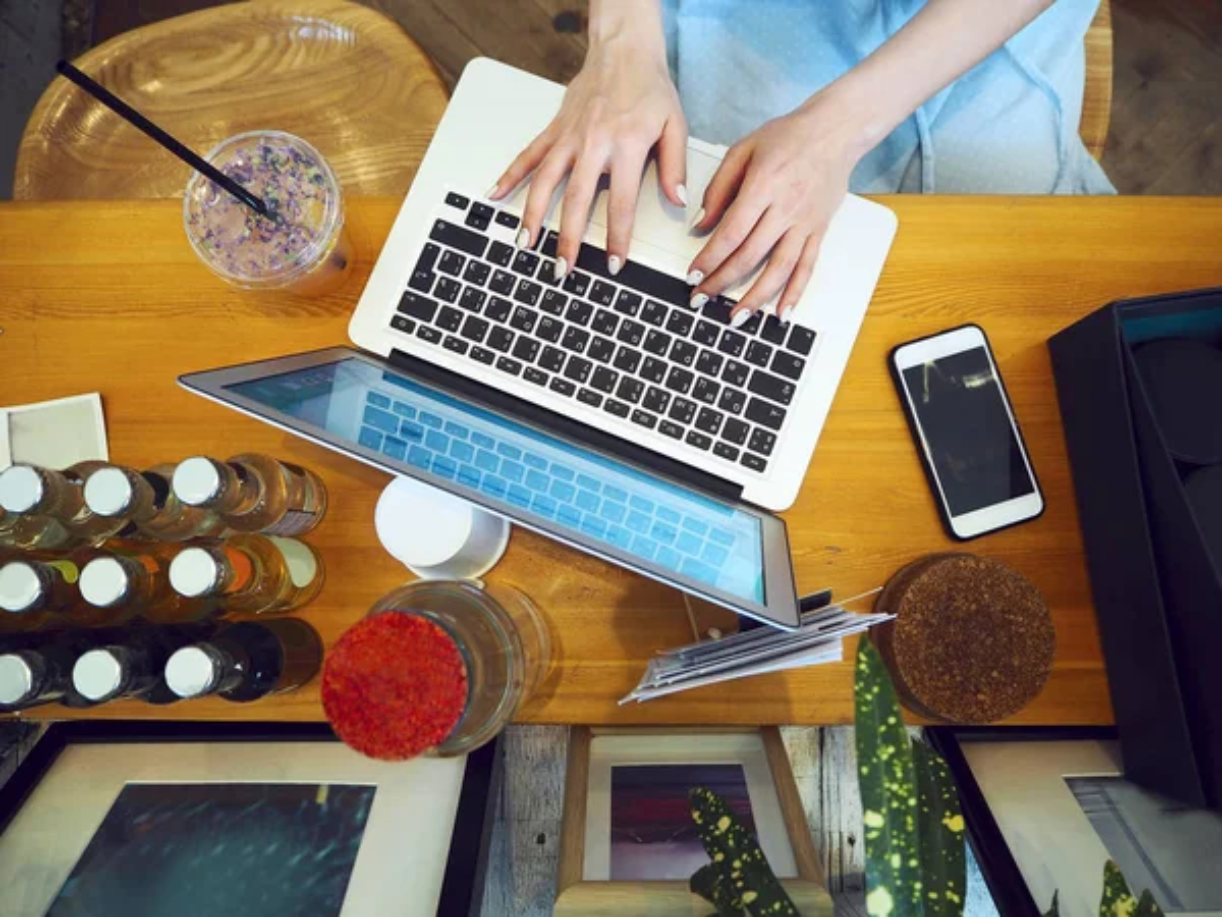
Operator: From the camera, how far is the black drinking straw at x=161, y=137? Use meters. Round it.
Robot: 0.55 meters.
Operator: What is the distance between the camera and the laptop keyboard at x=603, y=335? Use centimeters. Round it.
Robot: 60 centimeters.
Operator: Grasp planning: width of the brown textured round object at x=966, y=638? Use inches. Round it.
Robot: 4 inches.
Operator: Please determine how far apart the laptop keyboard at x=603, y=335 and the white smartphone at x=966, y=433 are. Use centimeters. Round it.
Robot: 25 centimeters.
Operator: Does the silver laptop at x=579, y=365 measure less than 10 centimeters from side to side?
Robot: No.
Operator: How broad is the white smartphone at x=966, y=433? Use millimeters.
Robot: 67 millimeters.
